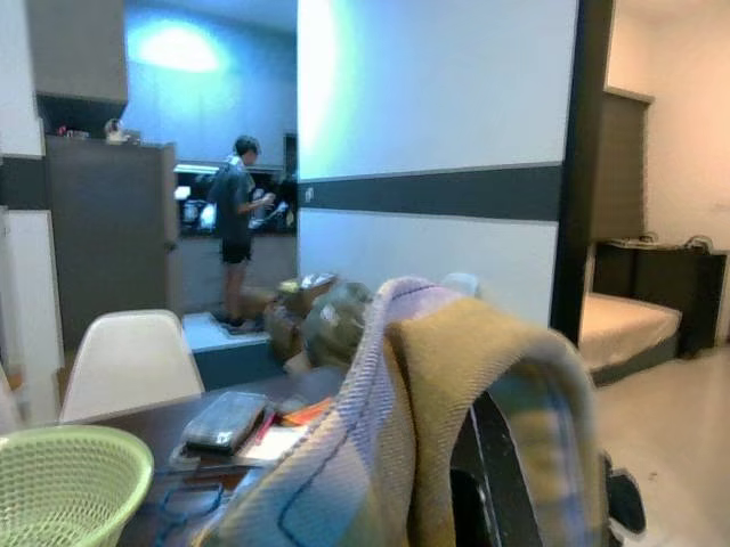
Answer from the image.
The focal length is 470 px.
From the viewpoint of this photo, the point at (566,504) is 10.1 cm away.
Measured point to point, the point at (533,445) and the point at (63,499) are 62.8 cm apart.
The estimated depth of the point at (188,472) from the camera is 65.8 cm.
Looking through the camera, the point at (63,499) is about 54.2 cm away.
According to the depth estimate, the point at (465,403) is 7.4 cm from the camera.
